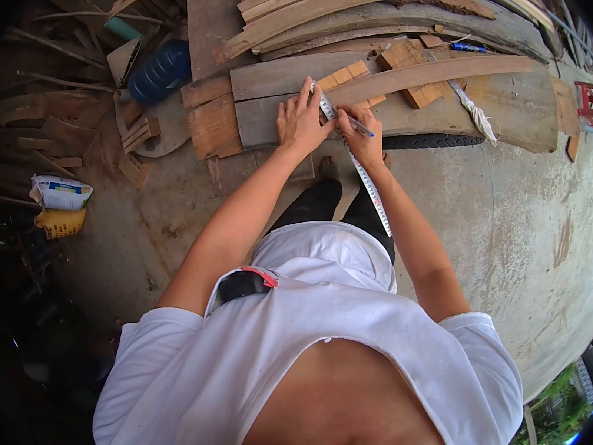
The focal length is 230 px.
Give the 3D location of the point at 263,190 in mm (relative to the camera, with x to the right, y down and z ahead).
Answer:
(-46, -46, 322)

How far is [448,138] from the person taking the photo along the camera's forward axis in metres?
0.527

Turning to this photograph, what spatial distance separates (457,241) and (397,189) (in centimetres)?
117.4

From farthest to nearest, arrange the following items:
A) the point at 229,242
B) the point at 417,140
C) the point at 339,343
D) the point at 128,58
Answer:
1. the point at 128,58
2. the point at 417,140
3. the point at 229,242
4. the point at 339,343

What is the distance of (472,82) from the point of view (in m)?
0.370

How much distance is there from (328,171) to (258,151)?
2.069 ft

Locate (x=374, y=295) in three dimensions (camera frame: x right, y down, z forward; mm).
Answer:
(71, 66, 191)

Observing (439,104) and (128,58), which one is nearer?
(439,104)

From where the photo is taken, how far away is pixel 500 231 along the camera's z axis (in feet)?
3.431

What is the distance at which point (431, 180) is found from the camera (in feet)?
3.532

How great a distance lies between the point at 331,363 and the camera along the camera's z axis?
164mm

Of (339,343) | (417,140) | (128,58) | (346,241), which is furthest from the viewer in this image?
(128,58)

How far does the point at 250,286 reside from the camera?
198 millimetres

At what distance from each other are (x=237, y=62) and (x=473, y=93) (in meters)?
0.627

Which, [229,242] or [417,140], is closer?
[229,242]

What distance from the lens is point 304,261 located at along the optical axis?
1.088 feet

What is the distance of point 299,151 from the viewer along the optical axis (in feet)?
1.217

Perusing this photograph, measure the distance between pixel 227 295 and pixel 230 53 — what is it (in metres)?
0.520

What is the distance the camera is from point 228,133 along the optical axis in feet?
1.787

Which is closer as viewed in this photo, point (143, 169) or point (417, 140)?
point (417, 140)

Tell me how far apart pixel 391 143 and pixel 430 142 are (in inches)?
4.89

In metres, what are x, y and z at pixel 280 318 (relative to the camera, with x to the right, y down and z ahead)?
(-0.013, 0.077, 0.172)

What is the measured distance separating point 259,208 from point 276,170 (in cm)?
7.3
